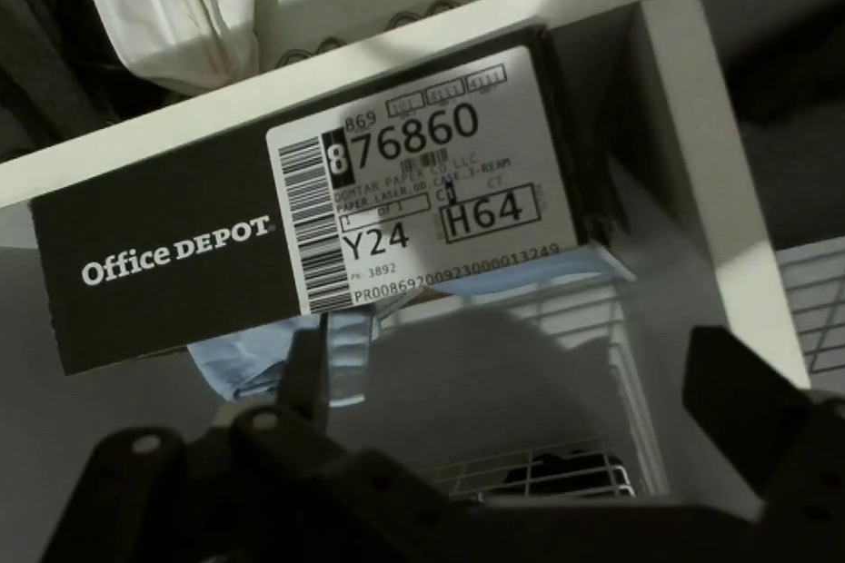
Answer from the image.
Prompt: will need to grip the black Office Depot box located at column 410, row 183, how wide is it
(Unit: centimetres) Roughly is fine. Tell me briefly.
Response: 8 centimetres wide.

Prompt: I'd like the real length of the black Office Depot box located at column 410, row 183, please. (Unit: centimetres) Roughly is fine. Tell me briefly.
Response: About 22 centimetres, I think.

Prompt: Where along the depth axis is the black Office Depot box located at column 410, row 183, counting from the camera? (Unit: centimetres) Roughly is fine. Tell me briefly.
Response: 24 centimetres.

